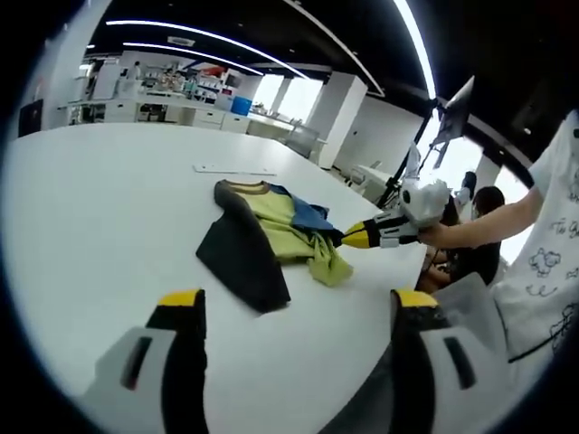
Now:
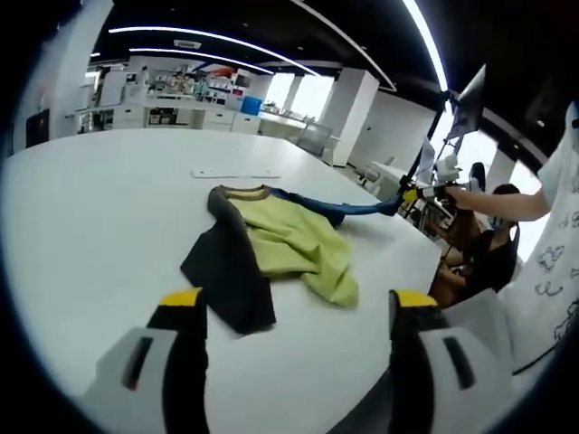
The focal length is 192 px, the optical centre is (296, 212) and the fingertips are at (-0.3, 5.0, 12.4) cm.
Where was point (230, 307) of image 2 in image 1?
[247, 288]
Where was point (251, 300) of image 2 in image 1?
[266, 282]
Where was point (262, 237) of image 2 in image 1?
[268, 226]
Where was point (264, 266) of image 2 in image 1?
[276, 251]
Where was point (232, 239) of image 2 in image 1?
[243, 227]
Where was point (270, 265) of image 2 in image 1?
[280, 250]
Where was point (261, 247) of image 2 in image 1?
[270, 234]
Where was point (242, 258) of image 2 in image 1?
[256, 244]
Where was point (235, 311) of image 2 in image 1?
[253, 292]
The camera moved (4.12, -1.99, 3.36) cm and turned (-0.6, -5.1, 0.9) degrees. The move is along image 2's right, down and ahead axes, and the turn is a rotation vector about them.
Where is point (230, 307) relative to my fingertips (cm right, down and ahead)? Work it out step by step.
Same point in image 1: (247, 288)
Lens distortion: too large to triangulate
Estimated depth ≈ 20.7 cm
Right of the camera ≈ -8.3 cm
Down from the camera ≈ 11.9 cm
Offset = (right, down, depth) - fingertips = (-8.3, 11.9, 20.7) - (-0.3, 5.0, 12.4) = (-8.0, 6.9, 8.3) cm
Would closing now pinch that exact spot? no
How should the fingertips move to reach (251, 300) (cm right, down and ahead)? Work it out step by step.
Same point in image 1: (266, 282)
Lens distortion: too large to triangulate
Estimated depth ≈ 22.2 cm
Right of the camera ≈ -5.9 cm
Down from the camera ≈ 11.4 cm
Offset = (right, down, depth) - fingertips = (-5.9, 11.4, 22.2) - (-0.3, 5.0, 12.4) = (-5.6, 6.4, 9.8) cm
Would closing now pinch that exact spot? no
